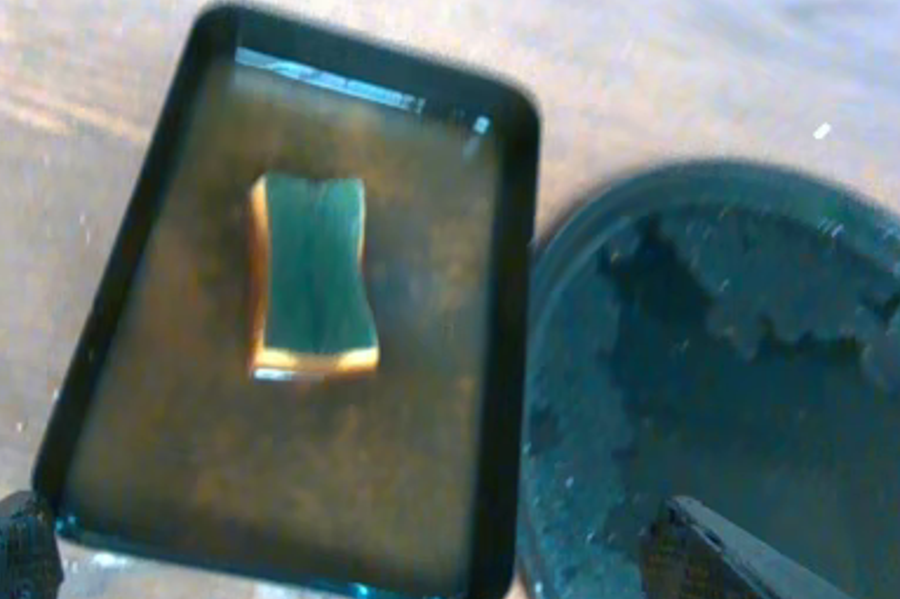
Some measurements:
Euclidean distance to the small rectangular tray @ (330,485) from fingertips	24.5 cm.
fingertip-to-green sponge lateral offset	Left 1.8 cm.
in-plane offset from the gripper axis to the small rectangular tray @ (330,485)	Left 1.0 cm / down 16.0 cm.
